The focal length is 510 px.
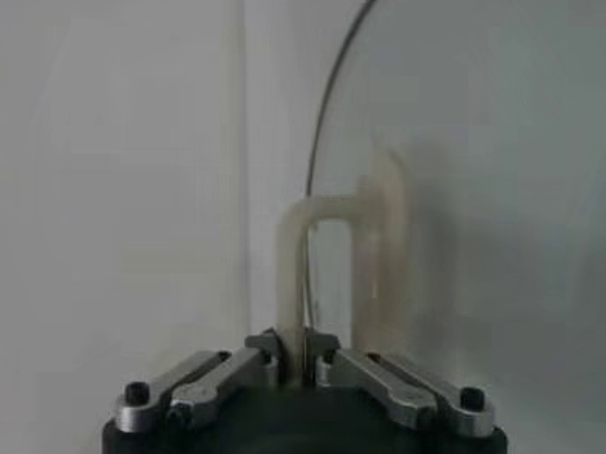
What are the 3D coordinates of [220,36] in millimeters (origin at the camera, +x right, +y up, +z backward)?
(-82, 188, -492)

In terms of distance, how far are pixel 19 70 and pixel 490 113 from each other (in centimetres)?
43.5

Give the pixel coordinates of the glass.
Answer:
(546, 204)

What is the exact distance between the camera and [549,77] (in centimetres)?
15.3

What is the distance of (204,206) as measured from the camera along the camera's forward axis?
511 millimetres

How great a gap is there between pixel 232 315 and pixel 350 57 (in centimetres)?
34.1

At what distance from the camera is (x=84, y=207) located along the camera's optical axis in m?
0.479

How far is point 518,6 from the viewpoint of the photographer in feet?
0.527

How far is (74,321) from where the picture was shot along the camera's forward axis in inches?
19.31

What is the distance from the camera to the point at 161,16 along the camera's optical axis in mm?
475

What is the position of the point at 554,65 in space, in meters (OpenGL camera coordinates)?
(0.073, 0.047, -0.151)

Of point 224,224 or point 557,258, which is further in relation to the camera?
point 224,224

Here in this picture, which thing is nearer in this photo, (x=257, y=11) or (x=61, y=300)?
(x=257, y=11)

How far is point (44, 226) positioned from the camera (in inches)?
18.51

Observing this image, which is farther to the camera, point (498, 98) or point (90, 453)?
point (90, 453)

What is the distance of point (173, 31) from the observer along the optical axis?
0.480 meters

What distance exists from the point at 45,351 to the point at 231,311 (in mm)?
187

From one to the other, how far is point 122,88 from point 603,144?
43.4 centimetres
